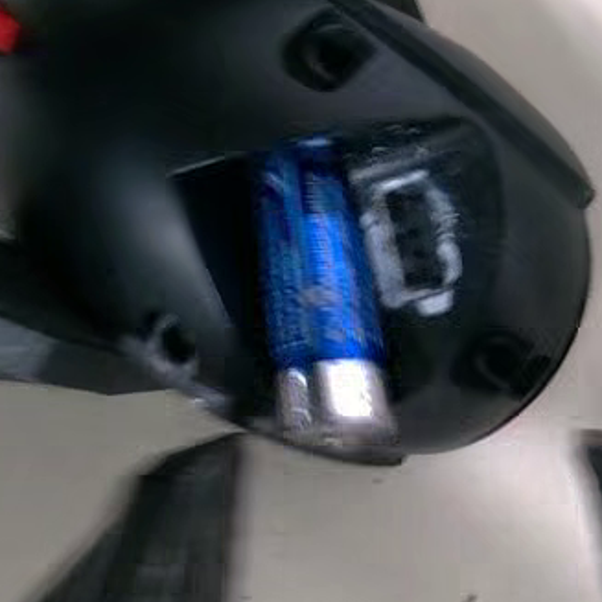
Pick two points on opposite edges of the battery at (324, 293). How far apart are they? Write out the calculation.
Actual size ≈ 1.4 cm
Opposite edges: (266, 301), (372, 287)
Apparent size = √((372 − 266)² + (301 − 287)²) = 107 px
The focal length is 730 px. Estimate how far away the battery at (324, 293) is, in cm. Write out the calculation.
Distance from the camera = focal length × actual size / apparent size = 730 × 1.4 / 107 = 9.6 cm
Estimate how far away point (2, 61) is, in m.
0.095
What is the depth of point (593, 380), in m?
0.111
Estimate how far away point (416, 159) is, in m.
0.087
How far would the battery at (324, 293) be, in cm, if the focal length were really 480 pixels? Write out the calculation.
Distance from the camera = focal length × actual size / apparent size = 480 × 1.4 / 107 = 6.3 cm
